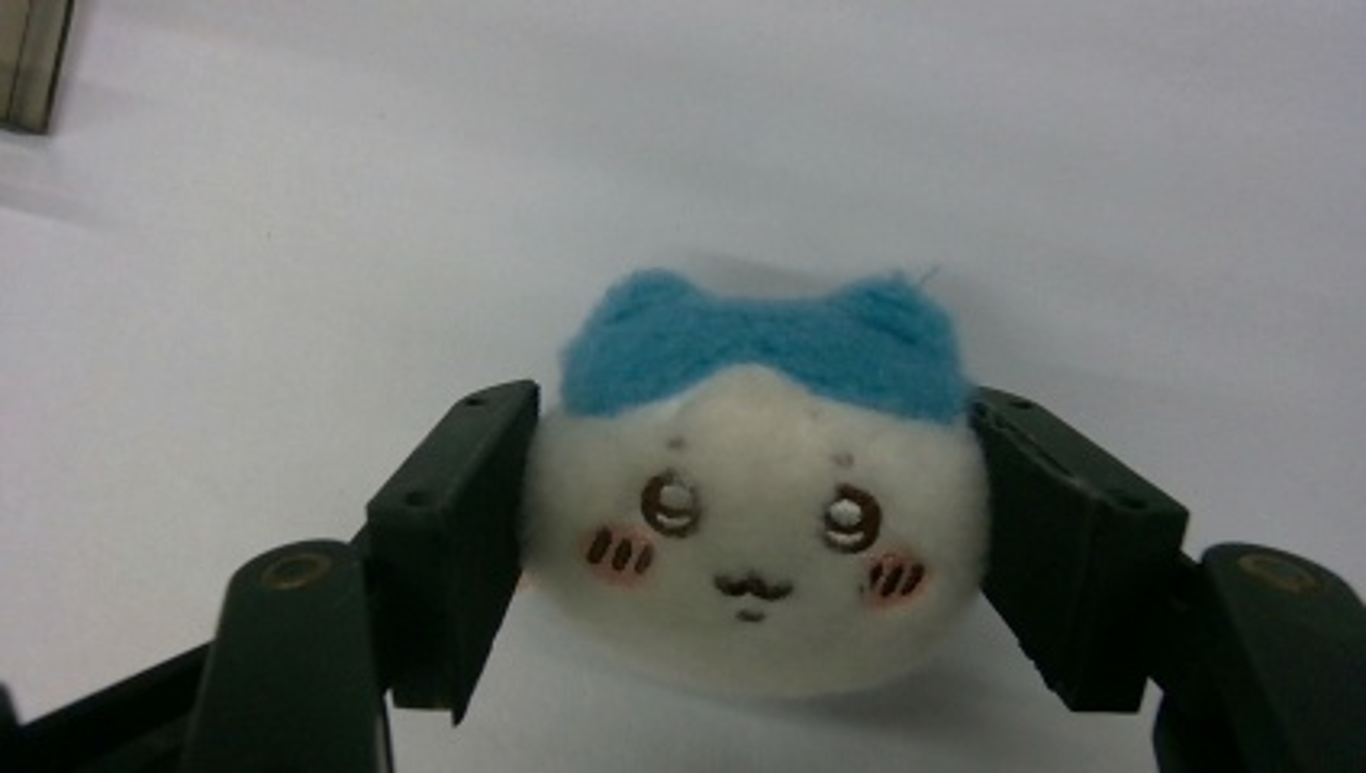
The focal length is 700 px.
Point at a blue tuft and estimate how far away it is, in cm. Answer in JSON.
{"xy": [861, 343], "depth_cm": 6.9}
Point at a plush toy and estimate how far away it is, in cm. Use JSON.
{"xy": [755, 533], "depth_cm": 6.7}
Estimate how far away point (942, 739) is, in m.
0.113
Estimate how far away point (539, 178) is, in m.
0.122
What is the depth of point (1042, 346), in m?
0.114
